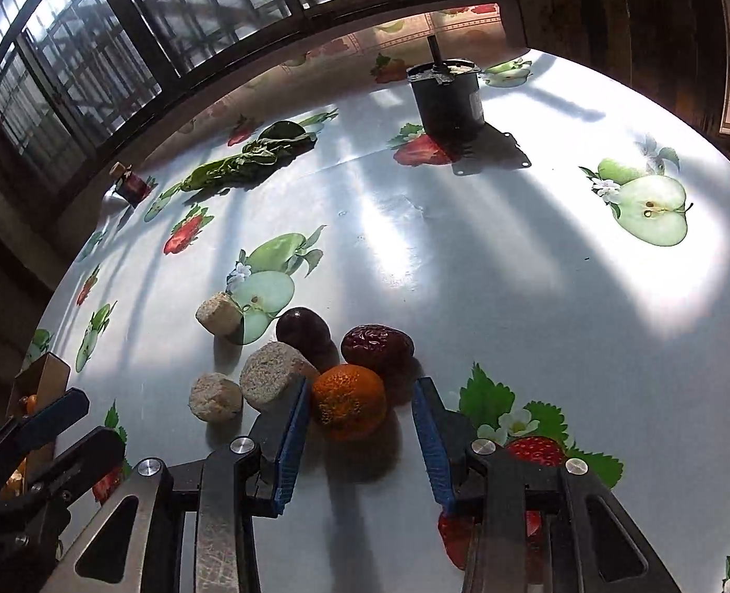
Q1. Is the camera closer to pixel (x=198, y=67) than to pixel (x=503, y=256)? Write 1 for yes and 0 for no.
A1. 0

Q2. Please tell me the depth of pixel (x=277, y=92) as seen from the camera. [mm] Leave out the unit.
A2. 442

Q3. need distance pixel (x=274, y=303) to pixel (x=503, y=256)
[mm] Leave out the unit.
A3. 136

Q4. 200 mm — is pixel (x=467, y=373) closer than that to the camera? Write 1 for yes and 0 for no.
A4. 1

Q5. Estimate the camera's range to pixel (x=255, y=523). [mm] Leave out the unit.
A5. 114

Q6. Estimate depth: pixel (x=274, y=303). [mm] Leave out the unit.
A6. 192

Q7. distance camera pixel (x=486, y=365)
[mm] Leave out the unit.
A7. 127

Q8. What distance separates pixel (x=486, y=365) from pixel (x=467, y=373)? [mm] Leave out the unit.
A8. 9

